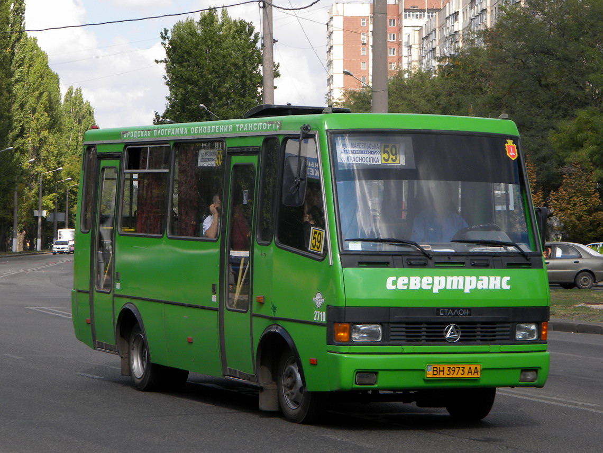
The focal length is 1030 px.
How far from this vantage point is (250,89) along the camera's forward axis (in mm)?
68188

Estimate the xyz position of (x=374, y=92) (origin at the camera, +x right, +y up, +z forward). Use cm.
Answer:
(129, 237, 1823)

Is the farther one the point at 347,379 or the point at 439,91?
the point at 439,91

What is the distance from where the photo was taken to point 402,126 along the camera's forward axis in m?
8.27

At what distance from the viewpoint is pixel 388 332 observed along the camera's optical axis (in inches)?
302

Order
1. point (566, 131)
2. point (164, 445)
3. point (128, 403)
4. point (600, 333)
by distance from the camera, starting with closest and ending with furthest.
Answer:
1. point (164, 445)
2. point (128, 403)
3. point (600, 333)
4. point (566, 131)

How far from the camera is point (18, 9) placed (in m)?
73.4

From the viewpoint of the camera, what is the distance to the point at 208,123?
9984 mm

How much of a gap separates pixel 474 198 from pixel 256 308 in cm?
205

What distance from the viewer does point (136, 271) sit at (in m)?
10.9

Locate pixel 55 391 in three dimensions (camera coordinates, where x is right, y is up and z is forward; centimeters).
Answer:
(-251, -167, 1050)

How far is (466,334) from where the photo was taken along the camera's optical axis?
7863 mm

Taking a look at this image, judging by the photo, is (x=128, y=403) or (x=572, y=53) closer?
(x=128, y=403)

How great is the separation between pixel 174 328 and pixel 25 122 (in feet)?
235

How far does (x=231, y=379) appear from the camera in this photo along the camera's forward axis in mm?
9203

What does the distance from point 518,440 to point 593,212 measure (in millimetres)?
36264

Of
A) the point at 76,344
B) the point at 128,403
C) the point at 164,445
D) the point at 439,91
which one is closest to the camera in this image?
the point at 164,445

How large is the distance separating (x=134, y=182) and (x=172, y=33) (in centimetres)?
5900

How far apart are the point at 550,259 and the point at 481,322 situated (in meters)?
22.5

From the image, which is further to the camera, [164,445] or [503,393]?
[503,393]

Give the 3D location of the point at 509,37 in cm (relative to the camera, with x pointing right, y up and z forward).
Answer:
(971, 881, 4812)

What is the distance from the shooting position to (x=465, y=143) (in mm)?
8414

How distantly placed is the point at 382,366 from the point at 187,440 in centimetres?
155
